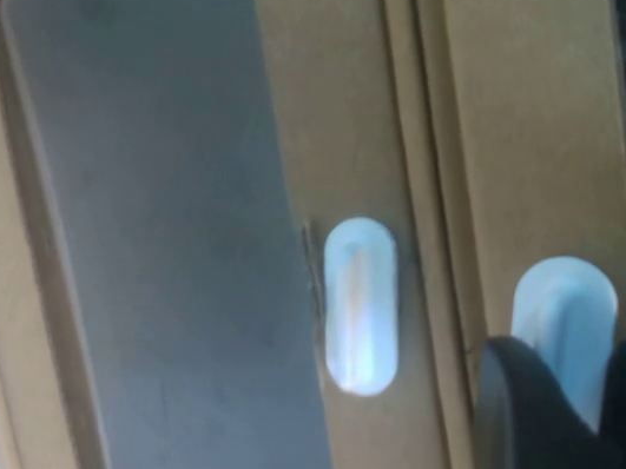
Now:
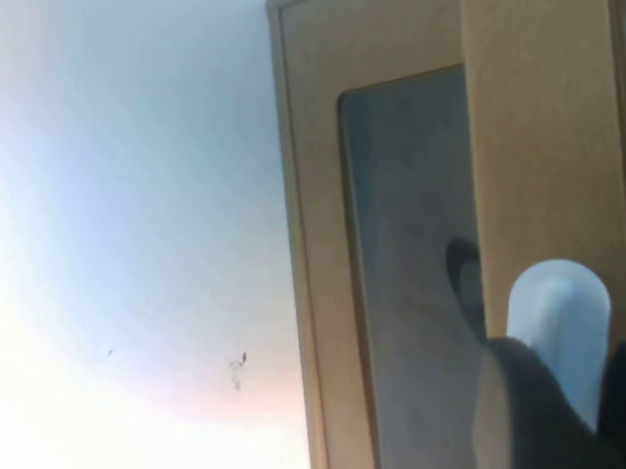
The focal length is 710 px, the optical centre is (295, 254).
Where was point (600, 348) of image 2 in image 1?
moved
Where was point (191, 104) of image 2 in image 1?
out of view
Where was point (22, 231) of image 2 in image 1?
out of view
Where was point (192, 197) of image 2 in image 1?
out of view
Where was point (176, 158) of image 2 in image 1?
out of view
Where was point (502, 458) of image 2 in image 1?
on the gripper
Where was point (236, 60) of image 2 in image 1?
out of view
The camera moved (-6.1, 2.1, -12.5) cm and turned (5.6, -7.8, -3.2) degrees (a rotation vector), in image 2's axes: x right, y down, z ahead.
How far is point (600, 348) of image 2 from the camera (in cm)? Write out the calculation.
In image 1: it moved, so can't triangulate
Depth ≈ 11.7 cm
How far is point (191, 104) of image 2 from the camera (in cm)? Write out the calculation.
In image 1: out of view, so can't triangulate
Depth ≈ 29.8 cm
